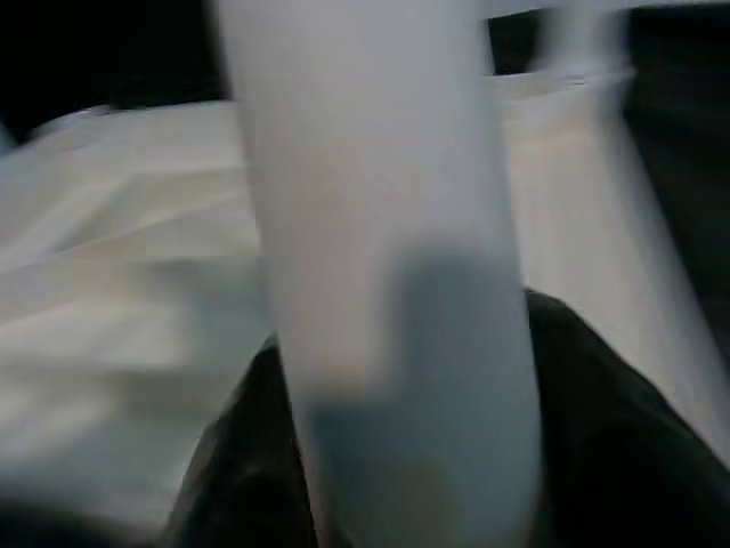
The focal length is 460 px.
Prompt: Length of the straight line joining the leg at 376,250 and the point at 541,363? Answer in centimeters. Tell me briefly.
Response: Roughly 2.7 cm in a straight line.

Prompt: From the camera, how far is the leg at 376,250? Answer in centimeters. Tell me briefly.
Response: Close to 5.7 cm.

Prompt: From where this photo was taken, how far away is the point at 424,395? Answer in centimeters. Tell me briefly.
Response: Roughly 5.6 cm from the viewpoint.

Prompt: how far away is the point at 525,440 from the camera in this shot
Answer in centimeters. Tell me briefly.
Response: The depth is 6.1 cm.

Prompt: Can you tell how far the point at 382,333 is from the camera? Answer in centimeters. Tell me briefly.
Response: Looks like 5.6 cm.

